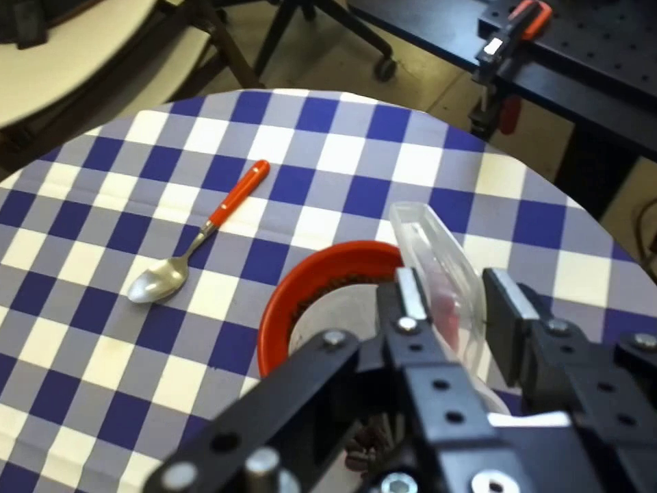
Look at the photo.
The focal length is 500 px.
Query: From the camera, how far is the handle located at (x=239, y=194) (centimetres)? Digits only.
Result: 53.6
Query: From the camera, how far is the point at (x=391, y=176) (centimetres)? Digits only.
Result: 50.8
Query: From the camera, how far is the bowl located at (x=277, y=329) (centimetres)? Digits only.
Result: 42.6
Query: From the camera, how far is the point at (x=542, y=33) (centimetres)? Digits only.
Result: 47.8
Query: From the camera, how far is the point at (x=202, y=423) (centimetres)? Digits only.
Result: 46.2
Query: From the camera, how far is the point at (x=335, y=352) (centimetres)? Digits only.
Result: 11.6
